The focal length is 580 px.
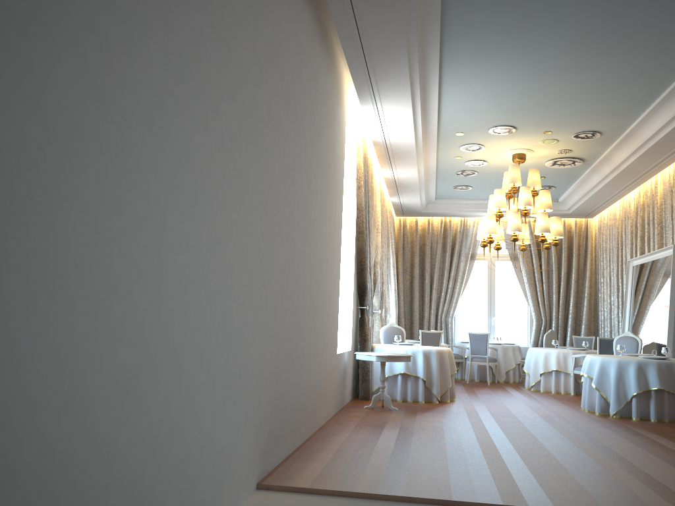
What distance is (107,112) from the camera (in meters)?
2.17

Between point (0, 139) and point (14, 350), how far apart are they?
61 cm

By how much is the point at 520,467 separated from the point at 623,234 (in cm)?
916

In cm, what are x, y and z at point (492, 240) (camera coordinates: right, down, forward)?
(265, -22, 996)

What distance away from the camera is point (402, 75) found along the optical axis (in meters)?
6.81

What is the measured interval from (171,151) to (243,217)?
1086mm

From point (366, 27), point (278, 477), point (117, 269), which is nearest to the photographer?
point (117, 269)

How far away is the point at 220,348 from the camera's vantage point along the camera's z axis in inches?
133

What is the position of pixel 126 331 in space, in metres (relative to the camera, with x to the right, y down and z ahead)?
(-0.84, 0.31, 2.34)

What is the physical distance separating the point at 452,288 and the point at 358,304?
5.84 m

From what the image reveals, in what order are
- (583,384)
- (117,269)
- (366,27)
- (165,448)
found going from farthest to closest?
(583,384) → (366,27) → (165,448) → (117,269)

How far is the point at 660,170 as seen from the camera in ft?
33.7

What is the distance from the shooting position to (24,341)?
1754 millimetres

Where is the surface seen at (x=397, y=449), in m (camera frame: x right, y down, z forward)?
(0.57, 1.86, 5.54)

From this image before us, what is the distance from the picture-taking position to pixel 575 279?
1459 centimetres

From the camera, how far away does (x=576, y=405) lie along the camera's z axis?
945 centimetres

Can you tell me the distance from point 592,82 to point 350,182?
3.72 meters

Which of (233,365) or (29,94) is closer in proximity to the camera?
(29,94)

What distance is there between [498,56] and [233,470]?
5440 millimetres

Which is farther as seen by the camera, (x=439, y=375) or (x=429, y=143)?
(x=429, y=143)

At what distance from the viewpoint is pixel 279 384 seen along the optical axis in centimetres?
472

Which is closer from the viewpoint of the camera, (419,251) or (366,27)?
(366,27)

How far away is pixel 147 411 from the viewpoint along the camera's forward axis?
2.53 m
